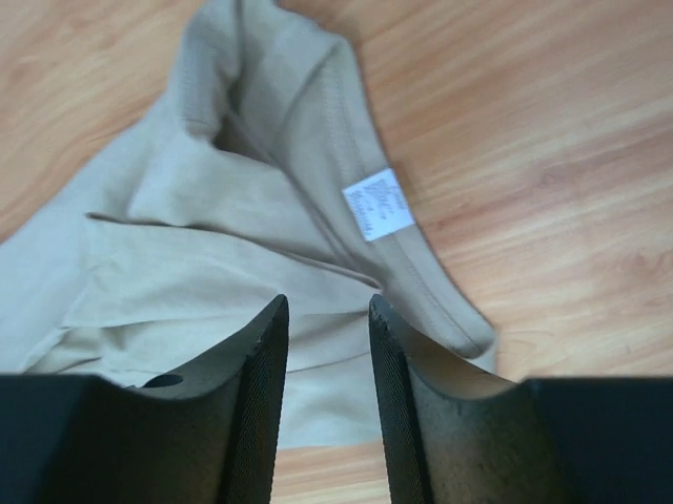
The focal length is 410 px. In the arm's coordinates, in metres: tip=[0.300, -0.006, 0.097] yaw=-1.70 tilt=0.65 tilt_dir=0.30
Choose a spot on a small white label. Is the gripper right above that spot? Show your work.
Small white label: at (376, 202)
Going straight down, the gripper lands at: (376, 246)
Error right in the image ≈ 0.002 m
Error up in the image ≈ 0.026 m
Image right, in the arm's axes = (cos(yaw), sin(yaw)) = (cos(-1.70), sin(-1.70)) = (-0.129, -0.992)
Image up, in the arm's axes = (-sin(yaw), cos(yaw)) = (0.992, -0.129)
Move = error right * image right + error up * image up = 0.002 * (-0.129, -0.992) + 0.026 * (0.992, -0.129) = (0.026, -0.005) m
Target = tip + move = (0.300, -0.006) + (0.026, -0.005) = (0.326, -0.011) m
Distance to move = sqrt(0.026^2 + (-0.005)^2) = 0.026 m
Lined up (within 0.02 m)? 0.026 >= 0.02, so no
